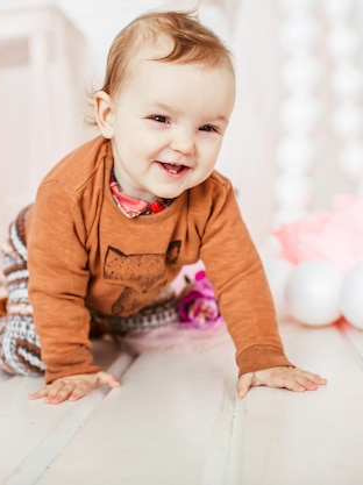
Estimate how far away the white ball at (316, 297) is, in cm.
123.5
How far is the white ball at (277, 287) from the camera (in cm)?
137.6
